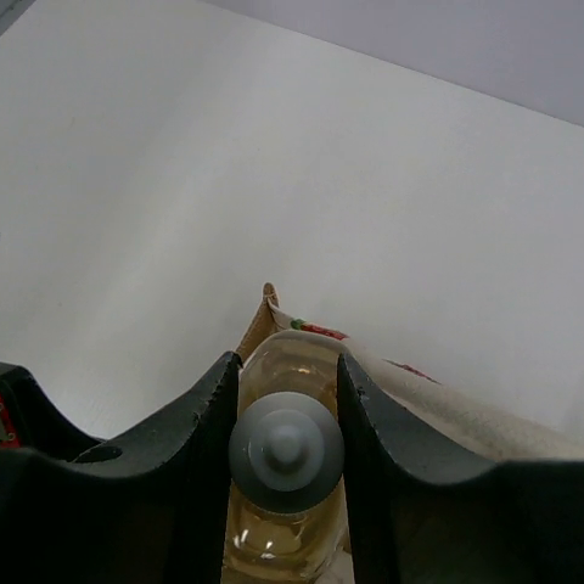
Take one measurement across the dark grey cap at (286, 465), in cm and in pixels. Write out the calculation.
Real size ≈ 2.8 cm
Endpoints: (286, 392), (286, 512)
Size in the image = 512 − 392 = 120 px
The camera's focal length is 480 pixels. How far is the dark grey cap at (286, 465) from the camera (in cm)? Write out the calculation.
Distance = focal length × real size ÷ size in the image = 480 × 2.8 ÷ 120 = 11.2 cm
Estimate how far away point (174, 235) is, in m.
0.45
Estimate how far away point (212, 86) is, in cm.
52.3
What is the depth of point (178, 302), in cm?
42.5
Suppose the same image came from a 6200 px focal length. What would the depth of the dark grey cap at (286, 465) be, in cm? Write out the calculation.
Distance = focal length × real size ÷ size in the image = 6200 × 2.8 ÷ 120 = 144.7 cm
